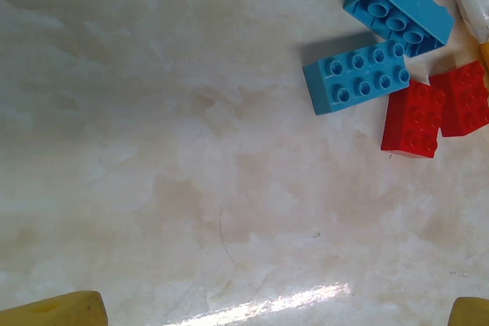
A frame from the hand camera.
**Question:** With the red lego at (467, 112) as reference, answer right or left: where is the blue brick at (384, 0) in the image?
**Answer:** left

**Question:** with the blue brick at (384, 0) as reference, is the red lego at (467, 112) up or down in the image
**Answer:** down

